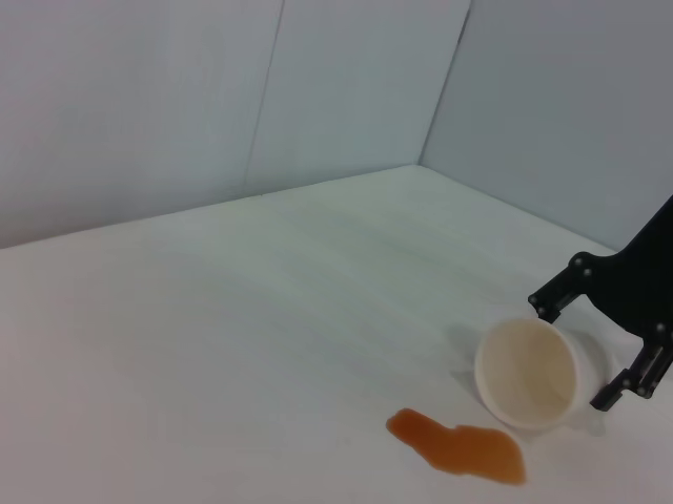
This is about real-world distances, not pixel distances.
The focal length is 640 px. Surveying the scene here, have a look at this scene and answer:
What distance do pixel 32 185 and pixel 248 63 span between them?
22.0 centimetres

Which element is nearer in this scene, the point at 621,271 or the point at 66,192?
the point at 621,271

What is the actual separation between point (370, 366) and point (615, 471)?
0.547 feet

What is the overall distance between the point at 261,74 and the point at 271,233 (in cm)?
15.1

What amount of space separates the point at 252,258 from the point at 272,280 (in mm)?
34

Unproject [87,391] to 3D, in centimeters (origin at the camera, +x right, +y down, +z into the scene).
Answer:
(-12.5, 7.1, 33.3)

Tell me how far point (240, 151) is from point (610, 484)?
16.62 inches

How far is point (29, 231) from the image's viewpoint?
0.477 m

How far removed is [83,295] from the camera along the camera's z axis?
40.6cm

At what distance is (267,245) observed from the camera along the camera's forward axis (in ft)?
1.815

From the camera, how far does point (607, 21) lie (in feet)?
2.554

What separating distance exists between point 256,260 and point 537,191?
501mm

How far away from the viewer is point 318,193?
71.0 cm

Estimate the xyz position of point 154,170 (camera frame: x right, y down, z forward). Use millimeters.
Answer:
(-149, -72, 547)

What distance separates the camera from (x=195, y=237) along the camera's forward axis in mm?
524

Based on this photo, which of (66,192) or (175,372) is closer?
(175,372)

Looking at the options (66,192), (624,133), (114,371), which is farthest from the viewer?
(624,133)

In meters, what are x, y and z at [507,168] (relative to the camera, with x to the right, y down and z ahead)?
(0.246, -0.120, 0.889)

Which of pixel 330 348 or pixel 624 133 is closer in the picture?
pixel 330 348

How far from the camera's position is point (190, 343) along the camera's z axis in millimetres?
394

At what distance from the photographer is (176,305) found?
0.427 metres

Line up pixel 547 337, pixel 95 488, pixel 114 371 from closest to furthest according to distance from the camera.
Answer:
pixel 95 488 → pixel 114 371 → pixel 547 337

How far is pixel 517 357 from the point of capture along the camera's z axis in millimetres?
420
